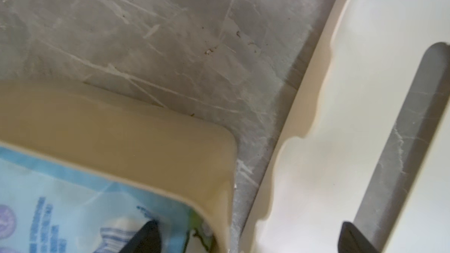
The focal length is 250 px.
### If crop_x is updated from the white lid located at (364, 98)'s center x to the blue tissue pack located at (32, 215)'s center x, does the crop move toward the left or right?
left

### Suppose the blue tissue pack located at (32, 215) is pushed on its left side, camera view. Does it slide toward the white lid located at (364, 98)?
yes

### If two balls were rolled at equal speed straight from the camera, one to the white lid located at (364, 98) and one to the blue tissue pack located at (32, 215), which object would be hit later, the blue tissue pack located at (32, 215) or the white lid located at (364, 98)?
the white lid

### If a level laser beam moves downward across the image from its top, which of the blue tissue pack located at (32, 215) or the white lid located at (364, 98) does it cross first?
the white lid

